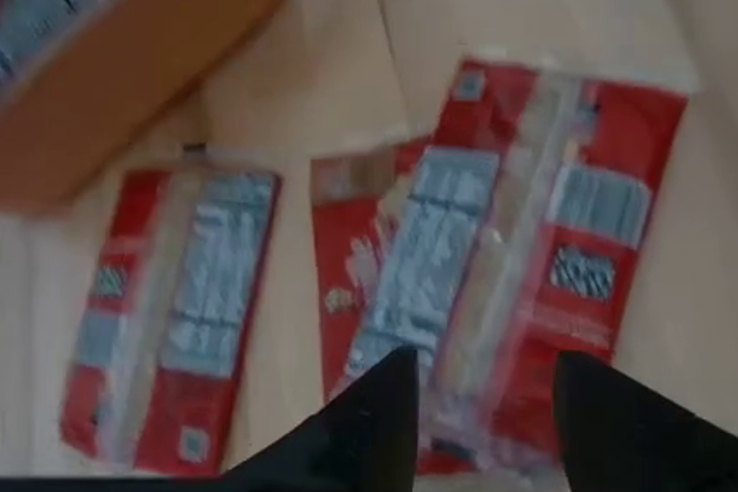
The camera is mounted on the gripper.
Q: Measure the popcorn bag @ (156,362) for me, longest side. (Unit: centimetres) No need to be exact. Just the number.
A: 16
